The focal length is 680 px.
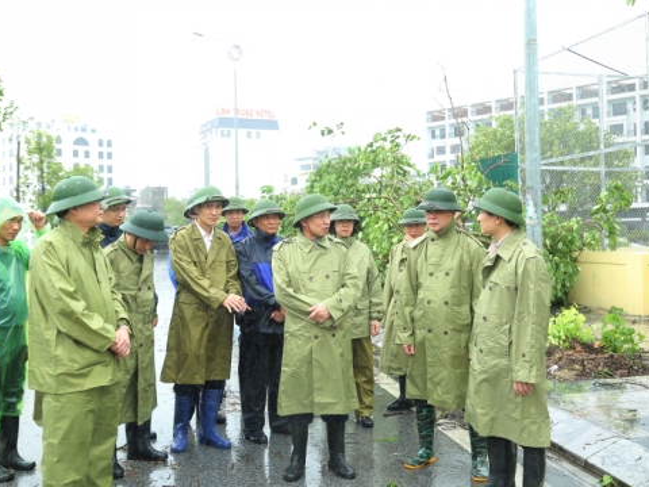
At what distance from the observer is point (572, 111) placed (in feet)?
35.9

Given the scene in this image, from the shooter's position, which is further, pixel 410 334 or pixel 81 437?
pixel 410 334

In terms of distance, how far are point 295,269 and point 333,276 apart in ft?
0.92

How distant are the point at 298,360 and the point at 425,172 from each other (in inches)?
228

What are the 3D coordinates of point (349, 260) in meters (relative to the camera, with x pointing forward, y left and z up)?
(5.09, -0.19, -0.13)

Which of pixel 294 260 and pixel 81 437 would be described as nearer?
pixel 81 437

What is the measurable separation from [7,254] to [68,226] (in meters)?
1.42

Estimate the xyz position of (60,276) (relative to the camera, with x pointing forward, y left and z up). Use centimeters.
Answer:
(374, 146, -18)

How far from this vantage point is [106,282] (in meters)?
4.02

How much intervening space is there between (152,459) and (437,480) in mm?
2165

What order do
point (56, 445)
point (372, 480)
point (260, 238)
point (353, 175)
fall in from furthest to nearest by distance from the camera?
point (353, 175)
point (260, 238)
point (372, 480)
point (56, 445)

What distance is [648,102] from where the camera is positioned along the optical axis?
10037mm

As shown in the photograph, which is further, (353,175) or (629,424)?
(353,175)

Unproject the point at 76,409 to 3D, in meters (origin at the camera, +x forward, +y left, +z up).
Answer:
(3.70, 1.36, -0.91)

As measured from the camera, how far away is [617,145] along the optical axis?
1084cm

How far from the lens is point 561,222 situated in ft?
37.1

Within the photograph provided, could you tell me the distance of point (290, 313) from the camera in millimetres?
4860

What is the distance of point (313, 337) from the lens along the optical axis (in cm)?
472

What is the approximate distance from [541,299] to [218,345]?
280cm

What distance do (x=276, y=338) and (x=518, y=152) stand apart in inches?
273

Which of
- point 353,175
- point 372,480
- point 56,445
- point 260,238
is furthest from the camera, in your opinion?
point 353,175

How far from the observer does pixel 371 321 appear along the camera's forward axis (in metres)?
5.85

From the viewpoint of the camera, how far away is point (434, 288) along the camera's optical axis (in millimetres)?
4869
